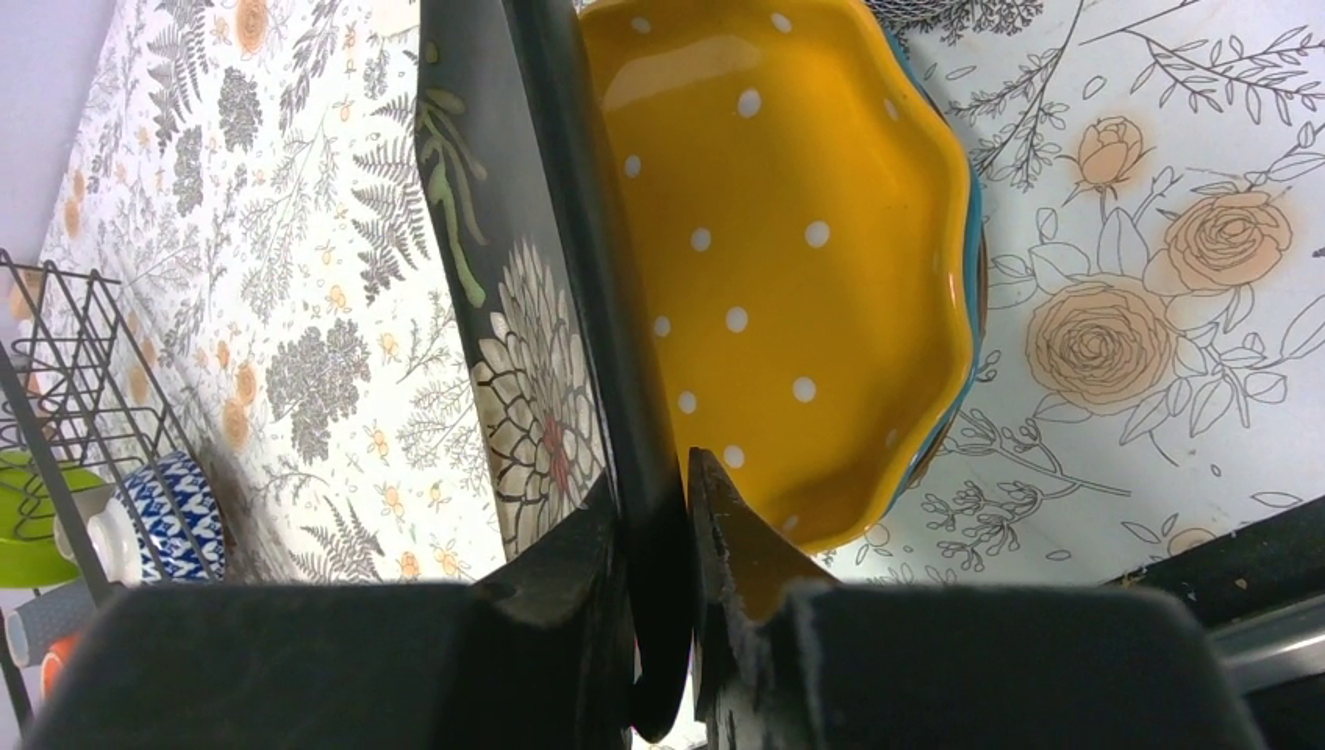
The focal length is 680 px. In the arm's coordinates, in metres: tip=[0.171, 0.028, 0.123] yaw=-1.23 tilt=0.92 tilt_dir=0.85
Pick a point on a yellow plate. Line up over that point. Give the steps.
Yellow plate: pixel (792, 180)
Going straight down, the gripper lands at: (797, 419)
Gap right in the image ≈ -0.002 m
Gap up in the image ≈ 0.073 m
Image right, in the arm's axes = (cos(yaw), sin(yaw)) = (cos(-1.23), sin(-1.23)) = (0.334, -0.942)
Image up, in the arm's axes = (-sin(yaw), cos(yaw)) = (0.942, 0.334)
Move = gap right × image right + gap up × image up = -0.002 × (0.334, -0.942) + 0.073 × (0.942, 0.334) = (0.068, 0.026) m
Goal = tip + move = (0.171, 0.028) + (0.068, 0.026) = (0.239, 0.054) m
Distance to move = √(0.068² + 0.026²) = 0.073 m
Lined up before the move (within 0.02 m)? 0.073 ≥ 0.02, so no
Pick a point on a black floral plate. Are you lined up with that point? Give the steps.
Black floral plate: pixel (532, 100)
Going straight down, the gripper lands at: (797, 419)
Gap right in the image ≈ 0.000 m
Gap up in the image ≈ 0.069 m
Image right, in the arm's axes = (cos(yaw), sin(yaw)) = (cos(-1.23), sin(-1.23)) = (0.334, -0.942)
Image up, in the arm's axes = (-sin(yaw), cos(yaw)) = (0.942, 0.334)
Move = gap right × image right + gap up × image up = 0.000 × (0.334, -0.942) + 0.069 × (0.942, 0.334) = (0.065, 0.023) m
Goal = tip + move = (0.171, 0.028) + (0.065, 0.023) = (0.236, 0.051) m
Distance to move = √(0.065² + 0.023²) = 0.069 m
Lined up (within 0.02 m)? 0.069 ≥ 0.02, so no
